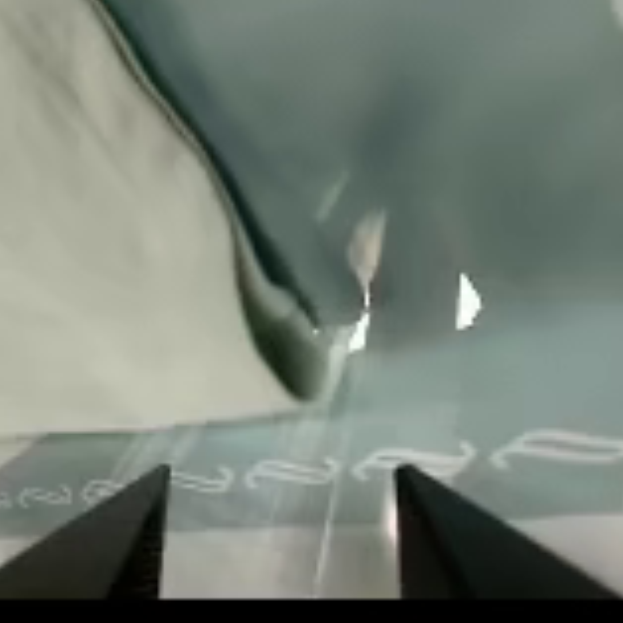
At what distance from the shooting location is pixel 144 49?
0.184 metres

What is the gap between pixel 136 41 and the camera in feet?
0.602

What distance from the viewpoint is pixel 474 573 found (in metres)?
0.146

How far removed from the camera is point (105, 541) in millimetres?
149

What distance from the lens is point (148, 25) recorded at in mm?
180

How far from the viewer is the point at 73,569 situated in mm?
137

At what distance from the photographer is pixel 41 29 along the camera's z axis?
18.9 centimetres

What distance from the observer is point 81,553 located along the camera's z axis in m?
0.144
